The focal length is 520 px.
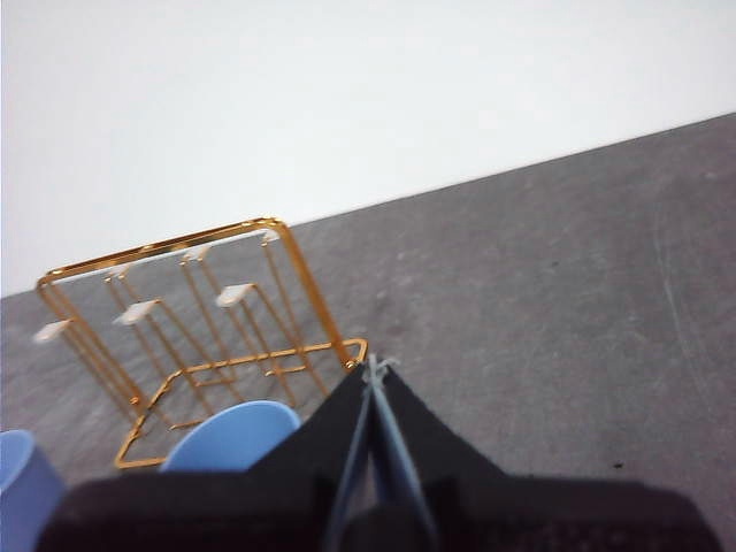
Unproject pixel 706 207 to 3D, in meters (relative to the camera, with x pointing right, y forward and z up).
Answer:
(0.330, 0.522, 0.067)

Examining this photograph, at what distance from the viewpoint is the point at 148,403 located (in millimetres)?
522

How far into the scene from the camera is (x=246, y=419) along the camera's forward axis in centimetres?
31.5

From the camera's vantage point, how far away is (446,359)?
45.1cm

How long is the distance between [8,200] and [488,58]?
2.672 ft

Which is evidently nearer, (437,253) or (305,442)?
(305,442)

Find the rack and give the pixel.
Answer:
(171, 332)

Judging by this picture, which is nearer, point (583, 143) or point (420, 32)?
point (420, 32)

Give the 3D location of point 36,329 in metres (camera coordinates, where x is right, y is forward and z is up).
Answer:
(-0.527, 0.806, -0.085)

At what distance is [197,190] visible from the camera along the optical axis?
0.845 m

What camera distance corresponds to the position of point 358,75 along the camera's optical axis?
726 millimetres

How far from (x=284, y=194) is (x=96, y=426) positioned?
1.427 feet

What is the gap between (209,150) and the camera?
2.650ft

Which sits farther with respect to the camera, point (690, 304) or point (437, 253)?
point (437, 253)

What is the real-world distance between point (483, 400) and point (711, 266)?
9.26 inches

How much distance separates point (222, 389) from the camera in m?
0.519

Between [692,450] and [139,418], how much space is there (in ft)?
1.544

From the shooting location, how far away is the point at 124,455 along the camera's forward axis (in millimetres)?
479
